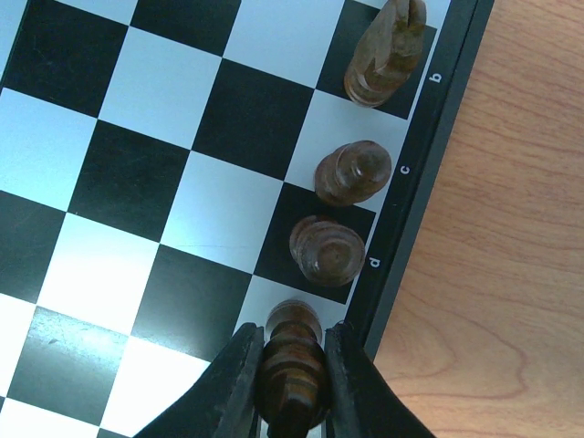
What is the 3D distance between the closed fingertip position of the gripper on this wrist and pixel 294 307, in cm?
1.5

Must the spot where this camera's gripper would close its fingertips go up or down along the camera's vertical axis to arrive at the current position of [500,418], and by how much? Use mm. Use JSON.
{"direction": "down", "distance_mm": 42}

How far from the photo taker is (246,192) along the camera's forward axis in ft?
0.378

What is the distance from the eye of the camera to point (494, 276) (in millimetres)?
134

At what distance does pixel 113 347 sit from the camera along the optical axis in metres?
0.115

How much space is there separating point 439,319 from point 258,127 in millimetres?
96

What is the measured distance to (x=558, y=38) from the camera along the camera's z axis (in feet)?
0.436

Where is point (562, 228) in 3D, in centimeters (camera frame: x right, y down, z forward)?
(10.2, 0.4, 13.4)

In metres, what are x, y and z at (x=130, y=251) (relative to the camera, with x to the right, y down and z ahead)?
(-0.052, 0.011, 0.115)

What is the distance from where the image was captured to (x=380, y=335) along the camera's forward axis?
0.118 metres

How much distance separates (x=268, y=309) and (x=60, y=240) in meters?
0.071

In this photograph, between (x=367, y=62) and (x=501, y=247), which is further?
(x=501, y=247)

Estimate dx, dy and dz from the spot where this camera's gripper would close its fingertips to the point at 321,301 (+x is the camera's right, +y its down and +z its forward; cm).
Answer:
(0.8, -0.7, 2.1)

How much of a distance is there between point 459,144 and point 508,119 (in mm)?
21

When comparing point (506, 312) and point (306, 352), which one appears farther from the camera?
point (506, 312)

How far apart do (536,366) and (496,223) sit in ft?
0.186

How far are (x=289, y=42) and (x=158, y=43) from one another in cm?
4.2

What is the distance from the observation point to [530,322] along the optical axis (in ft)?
0.439

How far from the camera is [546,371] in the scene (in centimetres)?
13.4

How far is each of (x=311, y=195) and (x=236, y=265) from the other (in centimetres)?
3.3

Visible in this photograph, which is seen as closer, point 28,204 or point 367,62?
point 367,62

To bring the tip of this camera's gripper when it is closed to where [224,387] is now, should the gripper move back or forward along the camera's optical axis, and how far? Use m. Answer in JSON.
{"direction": "back", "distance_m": 0.037}

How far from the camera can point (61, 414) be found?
0.377 ft

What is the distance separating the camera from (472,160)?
0.436 feet

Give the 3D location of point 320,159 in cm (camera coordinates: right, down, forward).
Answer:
(0.9, -1.9, 11.6)
